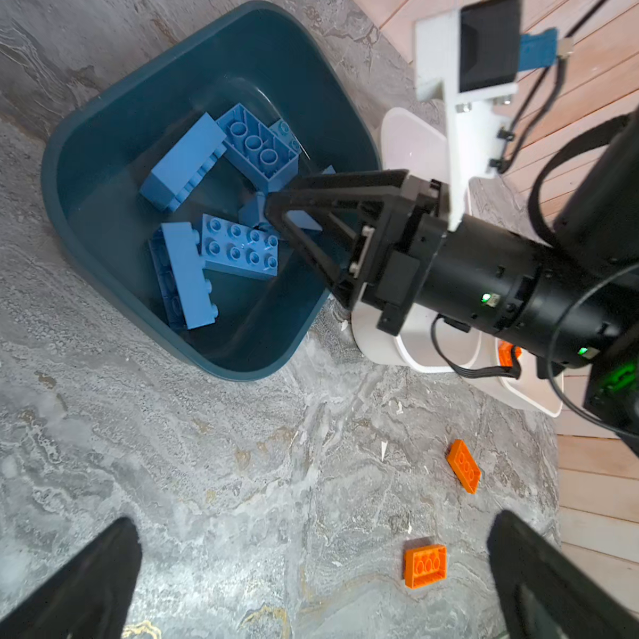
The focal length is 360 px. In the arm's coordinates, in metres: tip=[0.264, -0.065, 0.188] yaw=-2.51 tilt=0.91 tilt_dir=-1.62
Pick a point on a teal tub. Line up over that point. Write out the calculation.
Teal tub: at (121, 127)
Where the gripper would land: (133, 460)
Error right in the image ≈ -0.032 m
Error up in the image ≈ 0.180 m
Image right, in the arm's axes = (cos(yaw), sin(yaw)) = (cos(-2.51), sin(-2.51)) = (-0.807, -0.590)
Image up, in the arm's axes = (-sin(yaw), cos(yaw)) = (0.590, -0.807)
Move = error right × image right + error up × image up = -0.032 × (-0.807, -0.590) + 0.180 × (0.590, -0.807) = (0.132, -0.126) m
Target = tip + move = (0.264, -0.065) + (0.132, -0.126) = (0.396, -0.191) m
Distance to move = √(0.132² + (-0.126)²) = 0.182 m
Lined up already (within 0.02 m)? 0.182 ≥ 0.02, so no
